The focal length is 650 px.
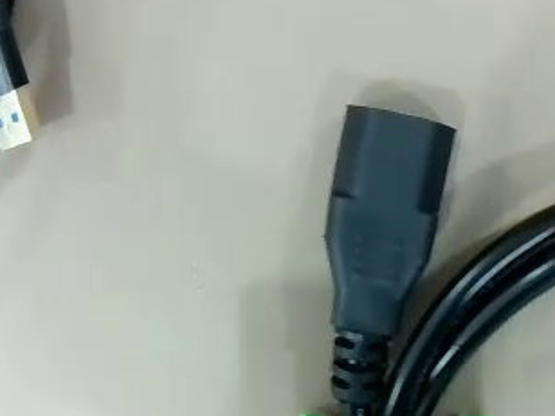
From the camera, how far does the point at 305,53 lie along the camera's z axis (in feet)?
0.443

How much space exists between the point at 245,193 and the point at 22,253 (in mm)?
60

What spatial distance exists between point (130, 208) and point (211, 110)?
1.15 inches

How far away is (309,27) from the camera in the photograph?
0.439 ft

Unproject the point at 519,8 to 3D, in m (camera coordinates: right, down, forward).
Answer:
(0.049, -0.043, 0.126)

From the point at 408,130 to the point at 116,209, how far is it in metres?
0.068

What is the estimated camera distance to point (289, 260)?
144mm

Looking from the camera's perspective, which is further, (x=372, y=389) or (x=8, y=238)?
(x=8, y=238)

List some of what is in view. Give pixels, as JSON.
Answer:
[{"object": "coiled thick black power cable", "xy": [388, 200]}]

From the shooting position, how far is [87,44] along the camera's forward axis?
0.143 meters

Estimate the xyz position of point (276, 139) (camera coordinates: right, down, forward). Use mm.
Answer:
(0, -15, 140)

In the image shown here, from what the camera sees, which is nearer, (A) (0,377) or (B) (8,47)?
(B) (8,47)

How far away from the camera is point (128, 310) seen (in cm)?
15.3

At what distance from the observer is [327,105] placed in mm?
136

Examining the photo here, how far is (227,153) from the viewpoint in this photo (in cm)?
14.2

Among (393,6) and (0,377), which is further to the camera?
(0,377)

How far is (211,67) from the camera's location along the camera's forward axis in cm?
13.9

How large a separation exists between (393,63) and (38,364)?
11.4 centimetres
